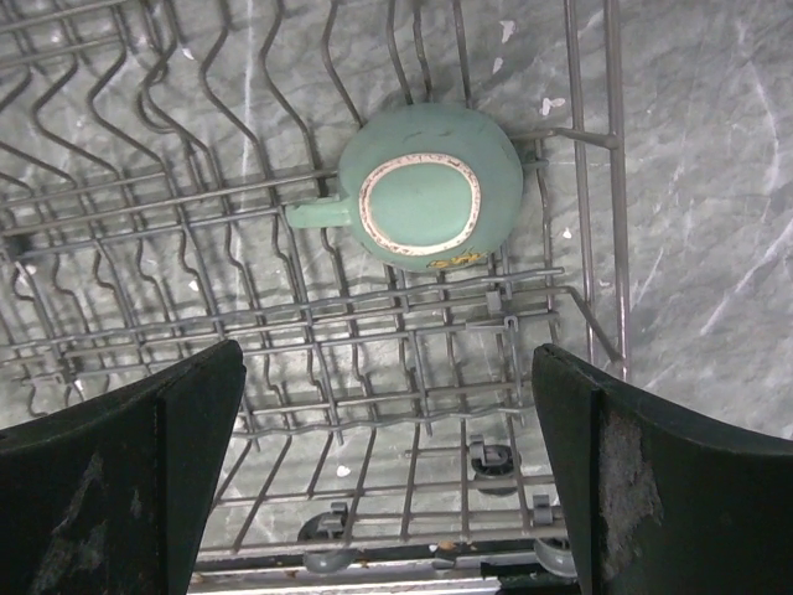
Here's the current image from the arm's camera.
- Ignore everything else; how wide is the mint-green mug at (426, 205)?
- It's about 89 mm across.
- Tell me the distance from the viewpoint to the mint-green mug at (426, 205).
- Approximately 198 mm.
